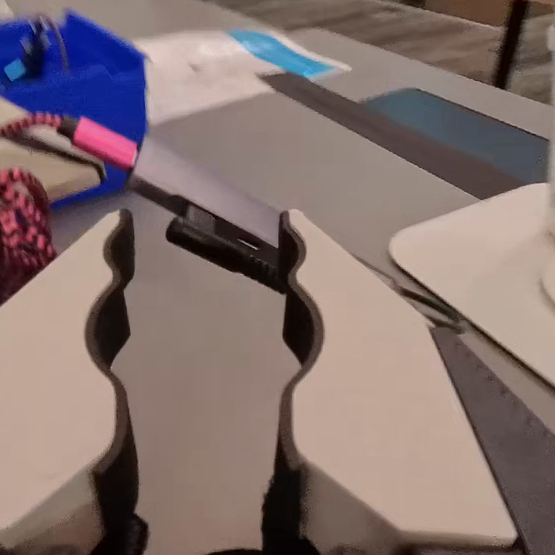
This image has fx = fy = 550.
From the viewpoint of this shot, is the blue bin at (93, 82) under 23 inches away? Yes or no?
Yes.
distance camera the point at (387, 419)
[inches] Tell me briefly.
It's 3.1 inches away.
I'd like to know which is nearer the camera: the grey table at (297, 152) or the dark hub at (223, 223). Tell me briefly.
That's the dark hub.
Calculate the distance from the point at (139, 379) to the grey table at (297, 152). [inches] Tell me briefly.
About 10.9 inches, straight-line.
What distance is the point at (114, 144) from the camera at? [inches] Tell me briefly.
Its depth is about 5.9 inches.
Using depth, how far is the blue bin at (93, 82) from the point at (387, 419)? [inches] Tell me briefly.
About 13.8 inches apart.
